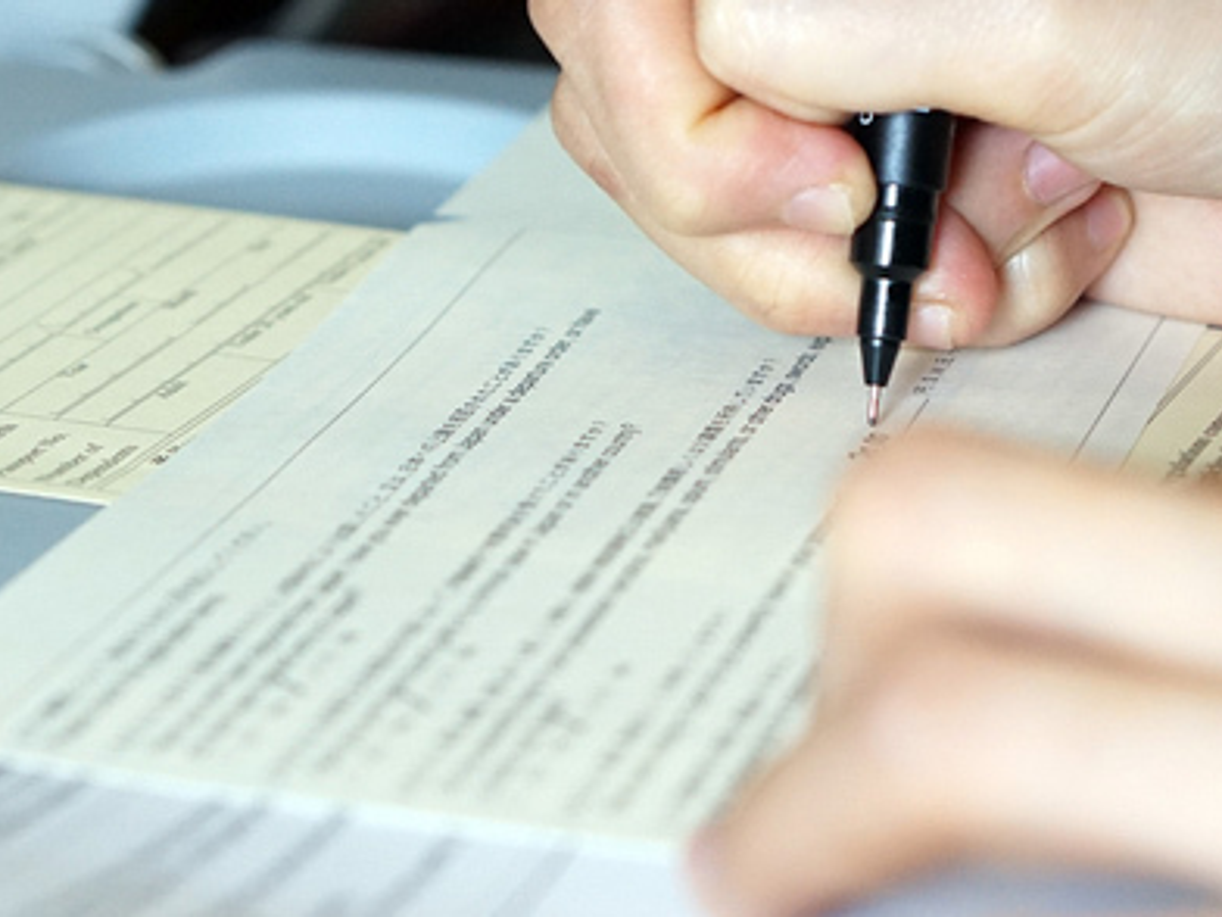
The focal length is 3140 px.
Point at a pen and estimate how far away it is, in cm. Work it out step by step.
Location: (896, 232)
Edges: (871, 425), (914, 110)
Size in the image = sqrt((914 - 871)^2 + (425 - 110)^2) = 318 px
Real size: about 4.5 cm
Distance = focal length * real size / size in the image = 3140 * 4.5 / 318 = 44.4 cm
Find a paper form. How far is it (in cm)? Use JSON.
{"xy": [484, 544], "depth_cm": 39.0}
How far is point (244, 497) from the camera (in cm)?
40.3
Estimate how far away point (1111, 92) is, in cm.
42.8
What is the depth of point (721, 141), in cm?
44.3
